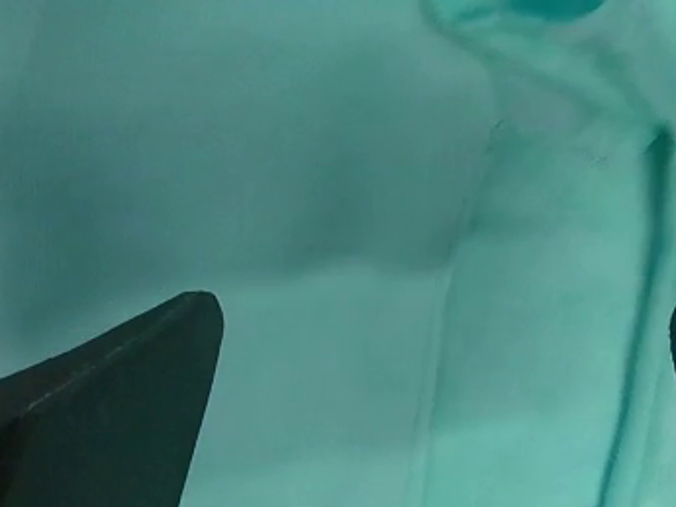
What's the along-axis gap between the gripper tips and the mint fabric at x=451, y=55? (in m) 0.060m
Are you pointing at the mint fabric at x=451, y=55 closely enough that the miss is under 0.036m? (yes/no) Yes
